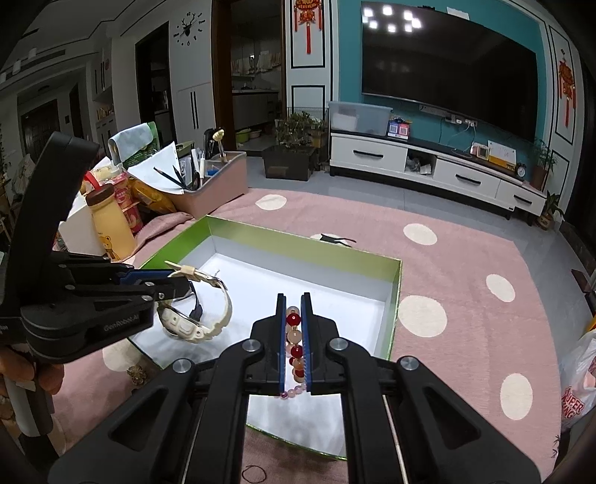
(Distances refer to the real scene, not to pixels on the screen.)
(1) What's the spatial distance between the point at [320, 96] and the point at [190, 357]?
Solution: 210.4 centimetres.
(2) Measure how far the point at [456, 369] and the point at [120, 152] are from each other.
Solution: 78.8 centimetres.
(3) ok so the point at [190, 357] and the point at [344, 308], which one is further away from the camera in this shot
Solution: The point at [344, 308].
(4) what is distance between the point at [379, 405] and the point at [344, 308]
Solution: 23.2 centimetres.
